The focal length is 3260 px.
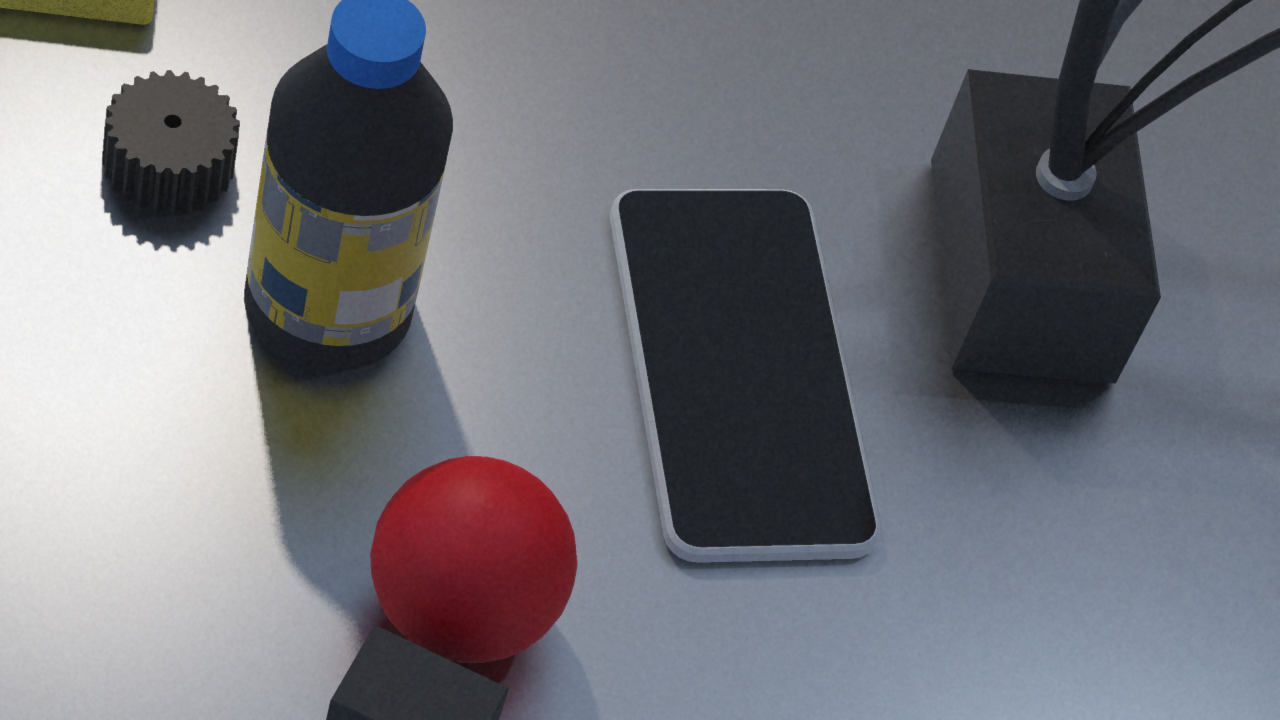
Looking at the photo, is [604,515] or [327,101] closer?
[327,101]

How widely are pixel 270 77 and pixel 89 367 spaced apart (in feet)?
0.48

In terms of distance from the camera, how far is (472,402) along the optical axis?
3.701 ft

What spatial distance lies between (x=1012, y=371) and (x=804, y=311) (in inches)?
3.10

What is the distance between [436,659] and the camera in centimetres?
101.1

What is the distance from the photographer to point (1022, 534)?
3.736 ft

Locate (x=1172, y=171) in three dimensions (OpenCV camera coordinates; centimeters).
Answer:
(20.4, -7.2, 125.1)

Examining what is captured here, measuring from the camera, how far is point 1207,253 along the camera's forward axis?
123.0 centimetres

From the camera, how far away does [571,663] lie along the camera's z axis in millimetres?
1075

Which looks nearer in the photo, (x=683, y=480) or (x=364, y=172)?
(x=364, y=172)

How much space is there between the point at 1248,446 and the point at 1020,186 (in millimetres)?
128

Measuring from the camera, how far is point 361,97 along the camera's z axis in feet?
3.38

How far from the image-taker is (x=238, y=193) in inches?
45.75

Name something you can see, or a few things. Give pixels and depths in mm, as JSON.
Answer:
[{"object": "bottle", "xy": [348, 191], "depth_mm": 1045}, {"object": "phone", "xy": [742, 377], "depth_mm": 1145}]

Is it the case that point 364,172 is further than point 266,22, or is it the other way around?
point 266,22

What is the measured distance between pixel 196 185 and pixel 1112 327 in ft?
1.07

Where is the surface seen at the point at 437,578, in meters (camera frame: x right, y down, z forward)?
(-0.063, 0.068, 1.020)

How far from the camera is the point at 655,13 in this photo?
124.9cm
